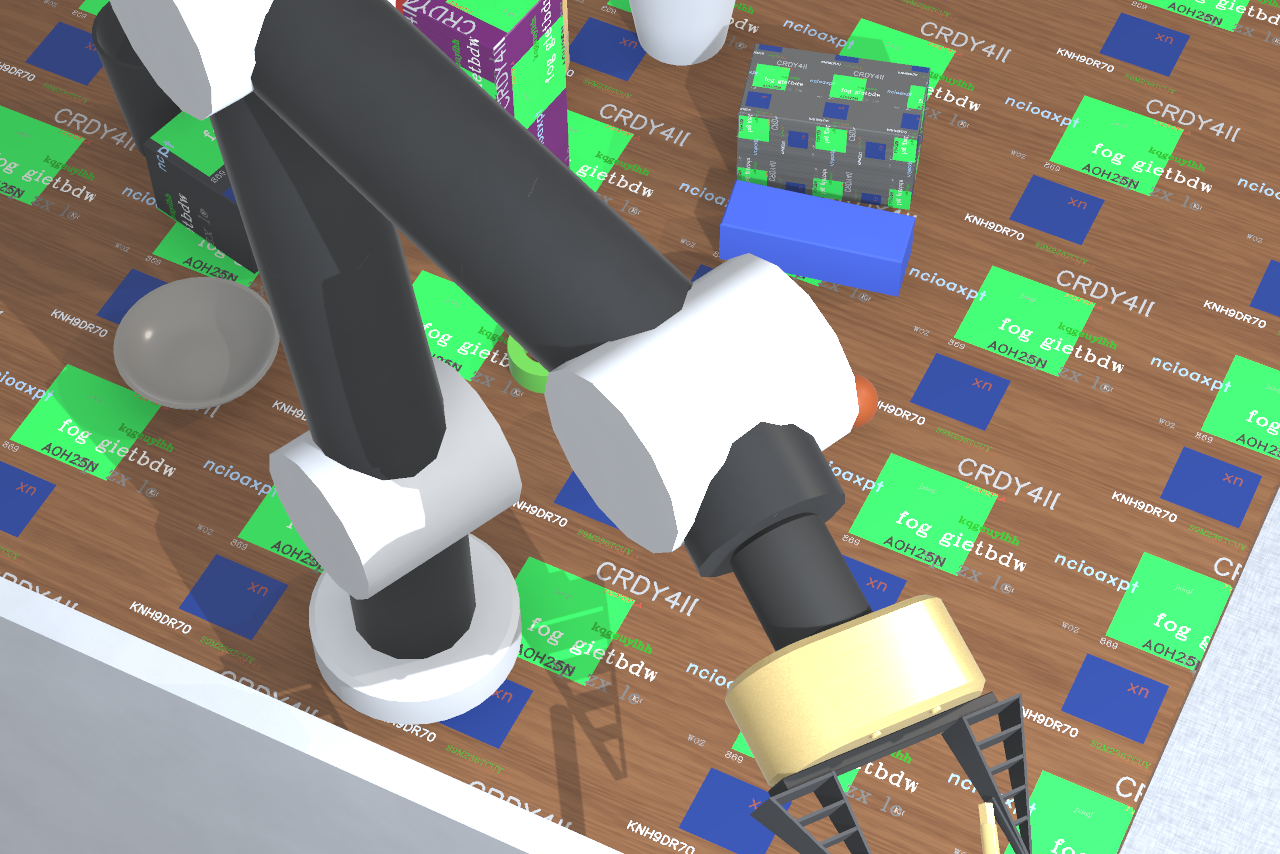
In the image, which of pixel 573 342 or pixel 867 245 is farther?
pixel 867 245

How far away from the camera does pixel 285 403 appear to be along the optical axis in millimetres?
1796

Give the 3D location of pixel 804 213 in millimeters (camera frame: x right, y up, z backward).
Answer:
(109, 142, -1837)

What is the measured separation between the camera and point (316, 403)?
1.472m

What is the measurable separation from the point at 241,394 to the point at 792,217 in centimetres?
38.1

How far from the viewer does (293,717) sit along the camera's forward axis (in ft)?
4.499

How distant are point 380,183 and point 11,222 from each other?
69.5 cm

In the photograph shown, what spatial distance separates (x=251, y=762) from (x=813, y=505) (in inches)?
13.94

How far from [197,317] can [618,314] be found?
2.182ft

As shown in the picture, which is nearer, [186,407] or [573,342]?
[573,342]

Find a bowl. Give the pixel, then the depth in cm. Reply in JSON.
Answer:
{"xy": [196, 343], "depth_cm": 182.1}

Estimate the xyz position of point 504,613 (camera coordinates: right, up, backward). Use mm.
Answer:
(-81, -112, -1660)

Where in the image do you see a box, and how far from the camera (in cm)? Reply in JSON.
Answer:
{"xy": [832, 125], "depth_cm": 183.4}

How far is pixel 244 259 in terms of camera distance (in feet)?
6.081

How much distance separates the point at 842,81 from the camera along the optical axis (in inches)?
73.07

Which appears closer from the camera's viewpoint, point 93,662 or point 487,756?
point 93,662

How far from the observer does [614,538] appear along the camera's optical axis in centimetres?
173.3

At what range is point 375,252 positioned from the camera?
1407 mm

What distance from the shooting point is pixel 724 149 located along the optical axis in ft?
6.301
